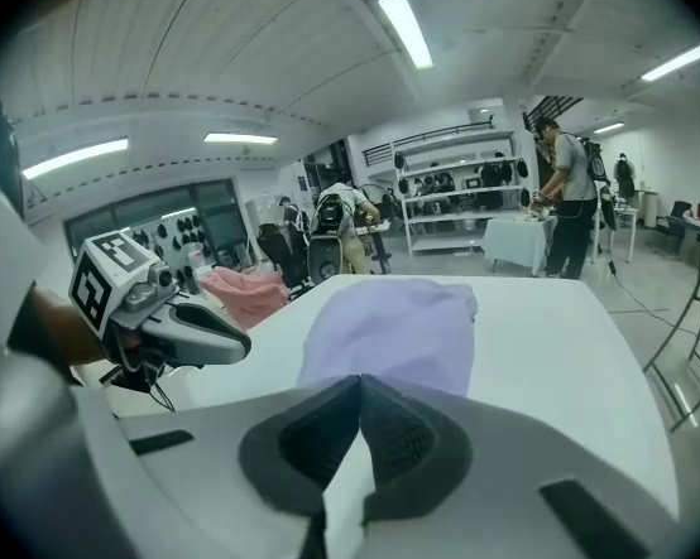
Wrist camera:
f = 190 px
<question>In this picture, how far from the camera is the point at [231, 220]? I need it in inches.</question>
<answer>155.4 in.</answer>
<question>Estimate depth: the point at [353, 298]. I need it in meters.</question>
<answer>0.329 m.</answer>
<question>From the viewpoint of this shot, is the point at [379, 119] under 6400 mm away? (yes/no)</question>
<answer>Yes.</answer>
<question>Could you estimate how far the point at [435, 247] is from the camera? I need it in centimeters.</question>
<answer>297.1 cm.</answer>
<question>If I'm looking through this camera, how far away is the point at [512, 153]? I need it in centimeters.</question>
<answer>216.2 cm.</answer>
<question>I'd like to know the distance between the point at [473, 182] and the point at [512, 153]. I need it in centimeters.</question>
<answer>93.2 cm.</answer>
